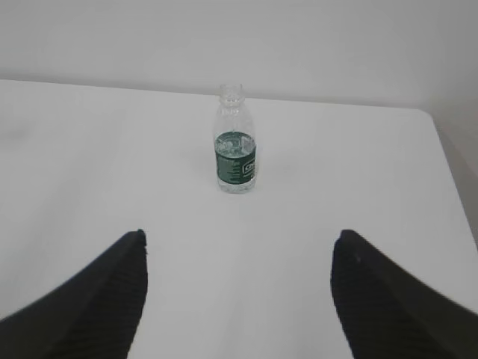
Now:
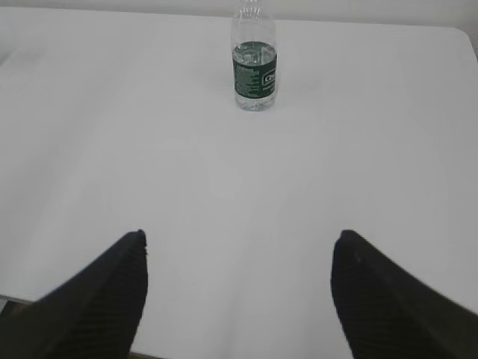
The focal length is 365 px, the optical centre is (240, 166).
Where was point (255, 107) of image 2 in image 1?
[237, 190]
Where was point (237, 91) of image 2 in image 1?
[219, 177]
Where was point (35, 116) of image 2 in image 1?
[21, 200]
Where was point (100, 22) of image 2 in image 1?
[89, 100]
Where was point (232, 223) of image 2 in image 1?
[214, 317]
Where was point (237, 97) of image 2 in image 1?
[219, 182]
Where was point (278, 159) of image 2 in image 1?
[259, 246]
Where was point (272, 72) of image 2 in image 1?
[252, 162]
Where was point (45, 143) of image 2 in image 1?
[30, 230]
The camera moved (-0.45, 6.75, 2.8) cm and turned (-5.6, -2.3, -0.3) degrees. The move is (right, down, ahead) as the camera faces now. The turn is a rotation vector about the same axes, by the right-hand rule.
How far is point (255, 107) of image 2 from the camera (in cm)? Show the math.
In image 1: (237, 190)
Lens distortion: small
Corrected for the turn = (237, 190) rotated by (5.6, 2.3, 0.3) degrees = (252, 154)
Shift in y = 154 - 107 = 47 px
Pixels from centre = 154 - 166 = -12 px
Depth = (focal length · move down - pixels from centre · move ahead) / shift = (365 · 6.75 - (-12) · 2.8) / 47 = (2463.75 - (-33.6)) / 47 = 2497.35 / 47 = 53.1 cm
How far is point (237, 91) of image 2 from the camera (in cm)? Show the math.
In image 1: (219, 177)
Lens distortion: small
Corrected for the turn = (219, 177) rotated by (5.6, 2.3, 0.3) degrees = (234, 141)
Shift in y = 141 - 91 = 50 px
Pixels from centre = 141 - 166 = -25 px
Depth = (focal length · move down - pixels from centre · move ahead) / shift = (365 · 6.75 - (-25) · 2.8) / 50 = (2463.75 - (-70)) / 50 = 2533.75 / 50 = 50.7 cm
